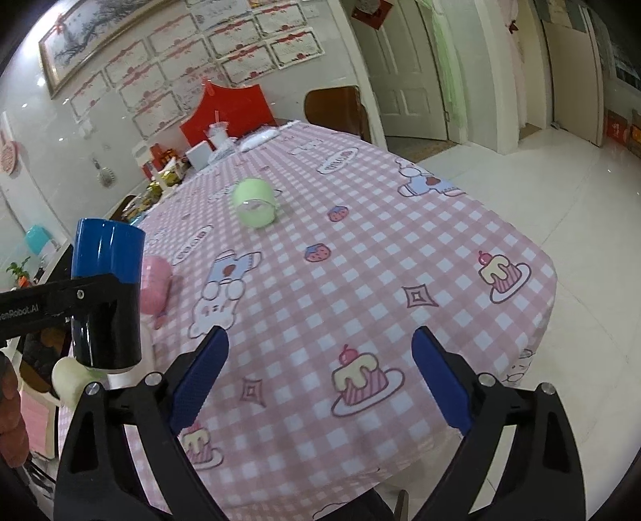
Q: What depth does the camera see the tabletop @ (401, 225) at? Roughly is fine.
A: 25 cm
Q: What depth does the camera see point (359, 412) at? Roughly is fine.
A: 14 cm
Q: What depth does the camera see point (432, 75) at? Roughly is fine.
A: 146 cm
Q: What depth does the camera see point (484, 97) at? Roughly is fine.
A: 128 cm
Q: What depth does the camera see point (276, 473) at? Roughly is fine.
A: 12 cm
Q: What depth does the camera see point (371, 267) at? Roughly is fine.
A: 22 cm
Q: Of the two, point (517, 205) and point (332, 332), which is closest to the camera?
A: point (332, 332)
